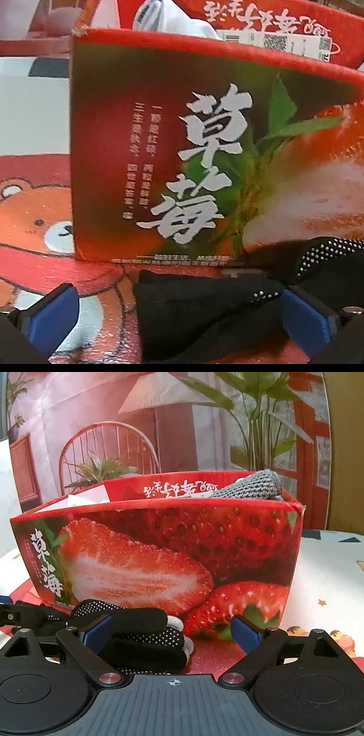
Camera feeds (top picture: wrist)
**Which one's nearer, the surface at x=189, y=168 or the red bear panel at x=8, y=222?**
The surface at x=189, y=168, I think.

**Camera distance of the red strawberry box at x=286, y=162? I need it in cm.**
Estimated at 17.4 centimetres.

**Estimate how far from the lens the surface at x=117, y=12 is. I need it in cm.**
32.5 centimetres from the camera.

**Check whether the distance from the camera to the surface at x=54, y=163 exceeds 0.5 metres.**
no

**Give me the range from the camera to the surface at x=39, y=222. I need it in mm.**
Depth: 225 millimetres.

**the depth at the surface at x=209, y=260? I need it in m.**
0.214 metres, roughly.

